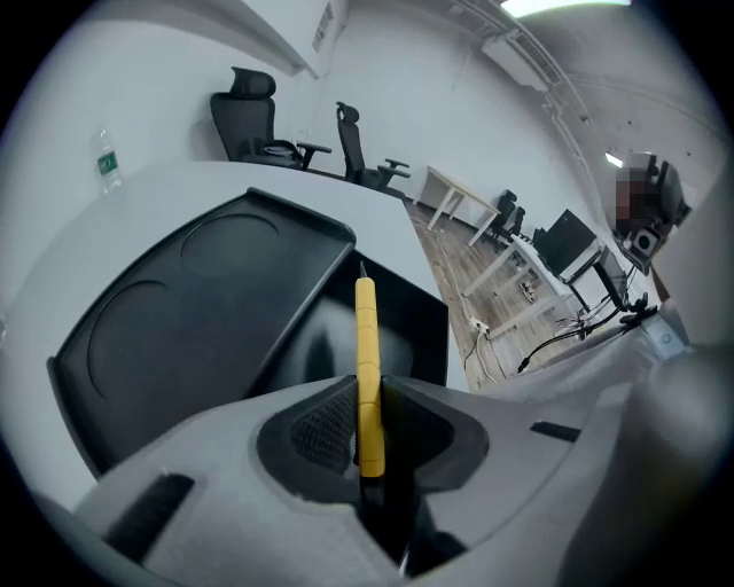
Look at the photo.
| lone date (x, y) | Not in the image |
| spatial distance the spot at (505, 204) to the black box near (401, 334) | 460.1 cm |
